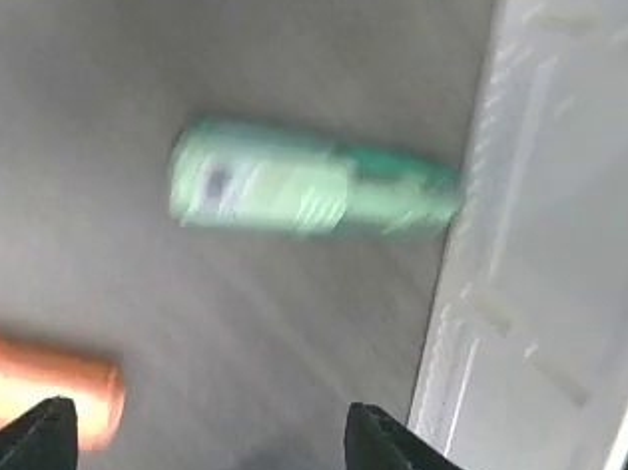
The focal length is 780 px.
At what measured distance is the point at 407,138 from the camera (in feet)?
0.770

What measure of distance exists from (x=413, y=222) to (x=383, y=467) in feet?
0.453

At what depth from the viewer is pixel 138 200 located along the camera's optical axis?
0.707 ft

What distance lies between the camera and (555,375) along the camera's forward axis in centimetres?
20.6

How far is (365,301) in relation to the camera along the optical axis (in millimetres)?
254

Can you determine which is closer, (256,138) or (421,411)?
(256,138)

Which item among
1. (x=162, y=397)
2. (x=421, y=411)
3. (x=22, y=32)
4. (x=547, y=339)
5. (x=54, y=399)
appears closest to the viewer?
(x=54, y=399)

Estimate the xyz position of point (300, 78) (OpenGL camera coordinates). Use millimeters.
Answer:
(-4, 42, -217)

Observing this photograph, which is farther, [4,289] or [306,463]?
[306,463]

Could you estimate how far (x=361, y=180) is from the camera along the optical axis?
223 millimetres

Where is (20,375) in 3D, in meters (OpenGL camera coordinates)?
(-0.082, -0.039, -0.208)

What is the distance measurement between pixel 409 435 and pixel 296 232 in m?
0.121

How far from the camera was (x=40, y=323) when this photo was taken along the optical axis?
0.722 ft

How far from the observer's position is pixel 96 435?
22.3 cm

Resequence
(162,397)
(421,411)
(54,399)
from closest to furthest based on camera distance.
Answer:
(54,399) < (162,397) < (421,411)

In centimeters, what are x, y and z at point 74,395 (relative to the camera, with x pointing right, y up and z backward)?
(-6.8, -4.6, -21.4)

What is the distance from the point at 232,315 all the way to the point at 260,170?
5.4cm

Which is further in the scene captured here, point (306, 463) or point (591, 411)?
point (306, 463)

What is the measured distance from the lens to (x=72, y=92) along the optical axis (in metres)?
0.198

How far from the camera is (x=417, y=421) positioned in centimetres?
27.2

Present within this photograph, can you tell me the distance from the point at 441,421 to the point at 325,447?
1.71 inches
